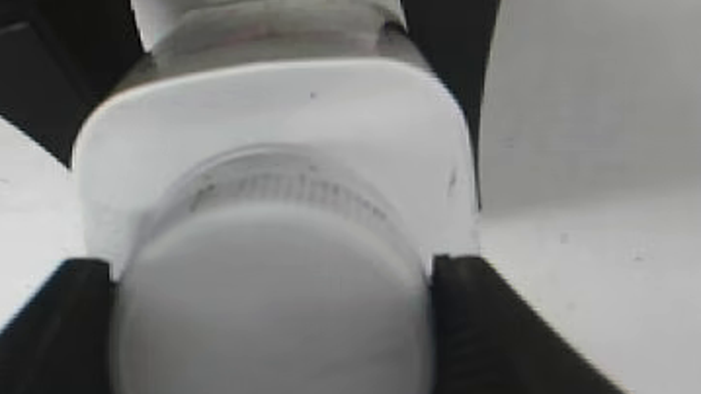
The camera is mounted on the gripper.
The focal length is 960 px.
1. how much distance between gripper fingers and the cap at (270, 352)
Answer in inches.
The gap is 0.6 inches.
